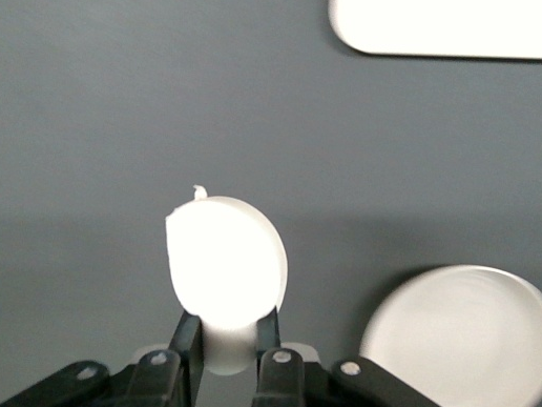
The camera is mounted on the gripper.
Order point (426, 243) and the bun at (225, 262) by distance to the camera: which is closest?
The bun at (225, 262)
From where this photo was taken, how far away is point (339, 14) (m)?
0.359 m
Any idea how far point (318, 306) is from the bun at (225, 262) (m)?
0.306 m
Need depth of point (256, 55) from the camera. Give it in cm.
36.9 cm
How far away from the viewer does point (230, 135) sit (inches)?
15.1 in
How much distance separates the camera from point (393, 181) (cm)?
40.3 cm
